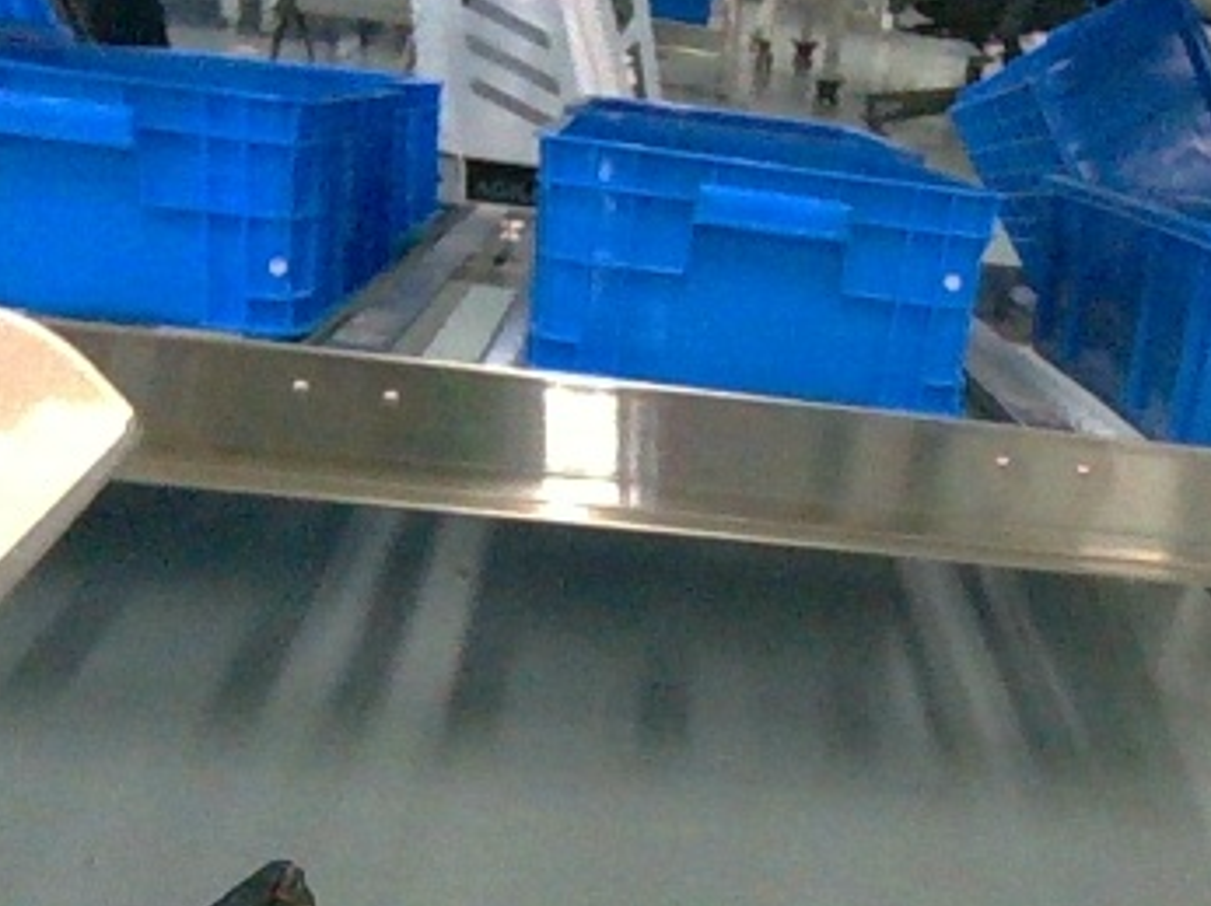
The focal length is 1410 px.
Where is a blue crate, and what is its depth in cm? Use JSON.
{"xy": [722, 253], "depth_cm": 97.1}
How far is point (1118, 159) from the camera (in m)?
1.460
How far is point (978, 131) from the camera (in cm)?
162.8
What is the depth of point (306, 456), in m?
0.942
